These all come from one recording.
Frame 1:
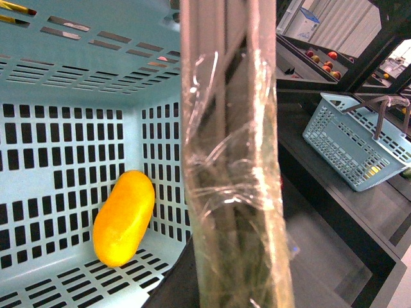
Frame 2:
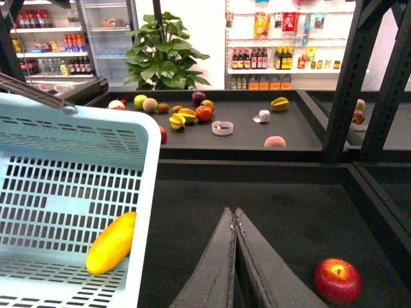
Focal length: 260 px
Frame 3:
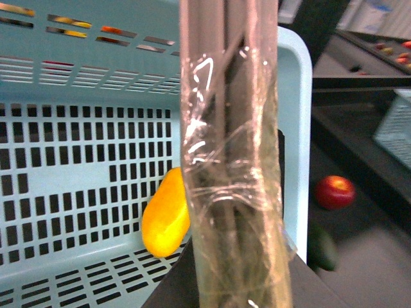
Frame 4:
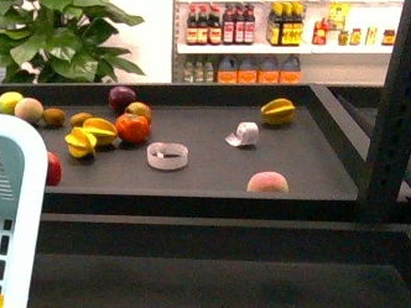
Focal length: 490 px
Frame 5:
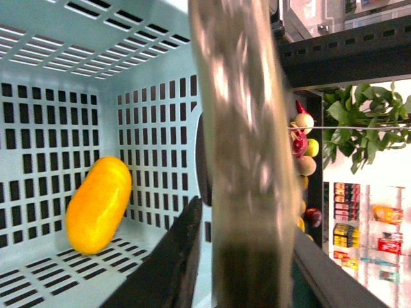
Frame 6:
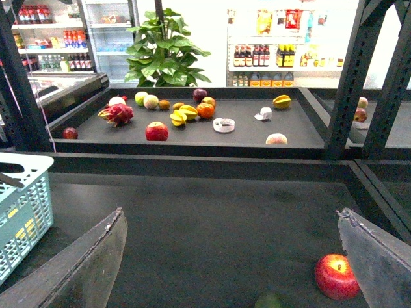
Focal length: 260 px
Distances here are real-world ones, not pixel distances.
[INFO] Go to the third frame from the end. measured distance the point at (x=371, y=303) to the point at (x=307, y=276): 4.0 in.
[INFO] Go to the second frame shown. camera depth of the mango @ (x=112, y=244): 16.5 in.
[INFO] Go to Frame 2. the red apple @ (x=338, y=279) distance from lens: 18.6 in.
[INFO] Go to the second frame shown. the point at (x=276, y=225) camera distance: 26.4 in.
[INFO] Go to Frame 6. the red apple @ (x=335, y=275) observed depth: 18.9 in.
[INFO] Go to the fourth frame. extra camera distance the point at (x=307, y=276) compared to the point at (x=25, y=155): 18.5 in.
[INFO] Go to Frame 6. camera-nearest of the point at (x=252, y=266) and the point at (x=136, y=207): The point at (x=252, y=266).
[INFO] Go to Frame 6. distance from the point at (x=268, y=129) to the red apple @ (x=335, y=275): 30.1 in.
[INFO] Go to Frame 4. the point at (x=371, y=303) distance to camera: 29.8 in.
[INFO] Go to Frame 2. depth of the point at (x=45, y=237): 19.7 in.
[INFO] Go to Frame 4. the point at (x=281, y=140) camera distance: 52.4 in.
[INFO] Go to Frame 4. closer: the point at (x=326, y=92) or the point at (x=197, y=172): The point at (x=197, y=172).
